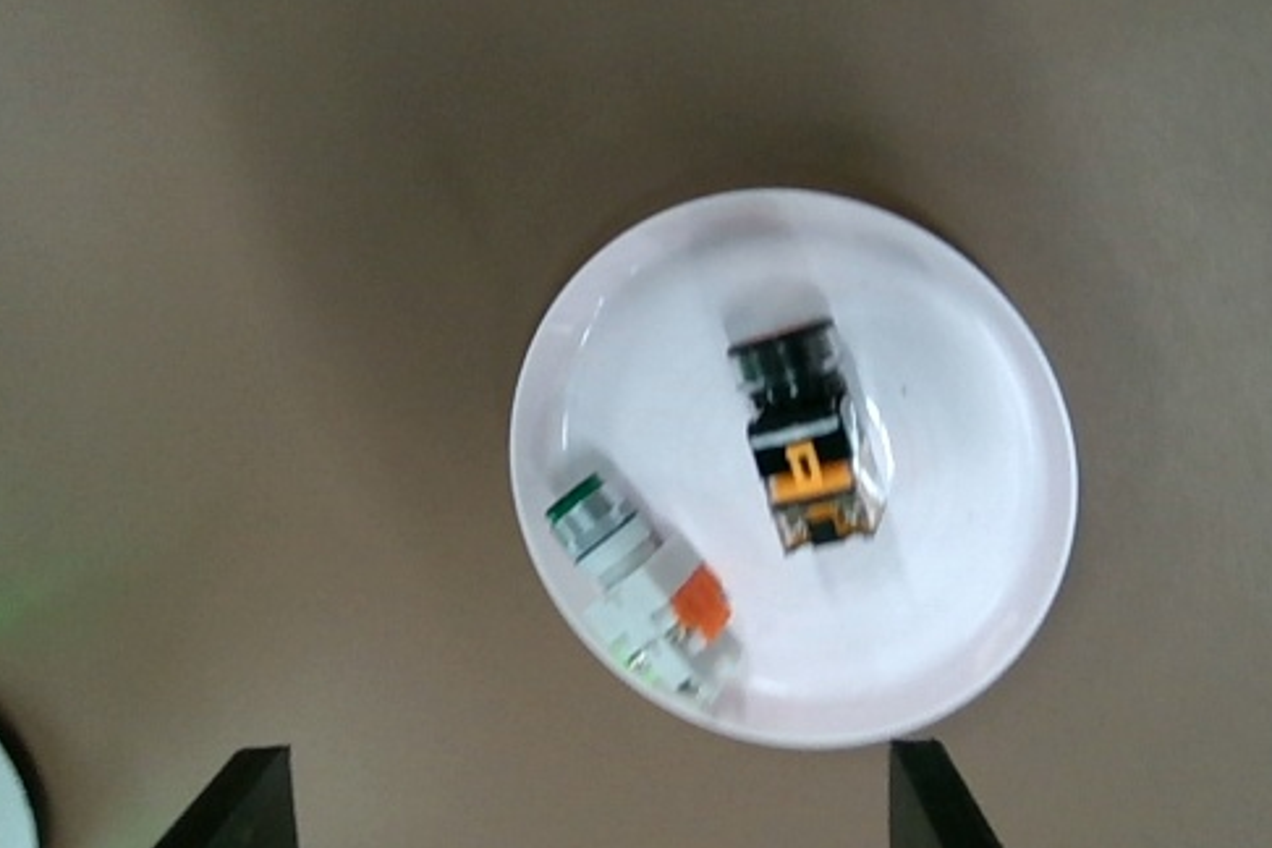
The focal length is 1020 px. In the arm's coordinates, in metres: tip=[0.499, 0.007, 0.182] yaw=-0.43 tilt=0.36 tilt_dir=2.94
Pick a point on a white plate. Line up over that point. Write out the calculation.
White plate: pixel (870, 637)
Going straight down, the gripper lands at: (793, 493)
Gap right in the picture: about 0.021 m
Gap up in the picture: about -0.058 m
Picture right, in the arm's axes = (cos(yaw), sin(yaw)) = (cos(-0.43), sin(-0.43)) = (0.909, -0.417)
Picture up, in the arm's axes = (-sin(yaw), cos(yaw)) = (0.417, 0.909)
Move = gap right * picture right + gap up * picture up = 0.021 * (0.909, -0.417) + (-0.058) * (0.417, 0.909) = (-0.005, -0.061) m
Goal = tip + move = (0.499, 0.007) + (-0.005, -0.061) = (0.494, -0.054) m
Distance to move = sqrt((-0.005)^2 + (-0.061)^2) = 0.061 m
Already lined up (within 0.02 m)? 0.061 >= 0.02, so no
